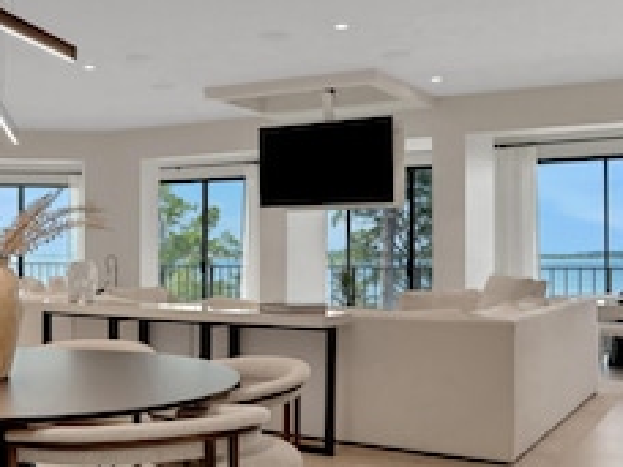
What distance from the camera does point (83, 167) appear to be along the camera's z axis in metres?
10.5

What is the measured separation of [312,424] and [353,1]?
8.49ft

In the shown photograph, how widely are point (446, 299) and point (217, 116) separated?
4250 millimetres

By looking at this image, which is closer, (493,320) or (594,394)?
(493,320)

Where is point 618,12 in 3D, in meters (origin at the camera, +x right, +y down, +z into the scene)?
(1.89, -1.41, 6.06)

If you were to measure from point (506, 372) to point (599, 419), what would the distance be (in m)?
1.75

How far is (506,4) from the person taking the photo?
5.74 meters

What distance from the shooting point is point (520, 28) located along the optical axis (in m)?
6.38

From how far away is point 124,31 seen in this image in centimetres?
587

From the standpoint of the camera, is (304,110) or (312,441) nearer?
(312,441)

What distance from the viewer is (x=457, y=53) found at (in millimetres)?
7069

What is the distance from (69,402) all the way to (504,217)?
819 cm

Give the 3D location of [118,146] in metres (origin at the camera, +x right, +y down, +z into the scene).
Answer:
(-2.42, -1.10, 10.49)

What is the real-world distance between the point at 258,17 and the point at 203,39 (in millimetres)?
642

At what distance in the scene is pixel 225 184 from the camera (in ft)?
36.5

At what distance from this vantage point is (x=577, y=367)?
6.52 metres

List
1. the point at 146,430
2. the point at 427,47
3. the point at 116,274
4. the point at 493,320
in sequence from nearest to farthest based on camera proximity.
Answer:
the point at 146,430 < the point at 493,320 < the point at 427,47 < the point at 116,274

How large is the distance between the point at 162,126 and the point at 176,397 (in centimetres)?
835

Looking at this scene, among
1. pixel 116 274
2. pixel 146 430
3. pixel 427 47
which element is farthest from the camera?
pixel 116 274

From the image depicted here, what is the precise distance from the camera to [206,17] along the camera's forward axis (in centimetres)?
566

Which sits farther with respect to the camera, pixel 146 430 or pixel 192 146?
pixel 192 146

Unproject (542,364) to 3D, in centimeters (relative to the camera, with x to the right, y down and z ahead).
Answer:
(129, 77, 539)

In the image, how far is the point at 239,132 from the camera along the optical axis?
9990mm
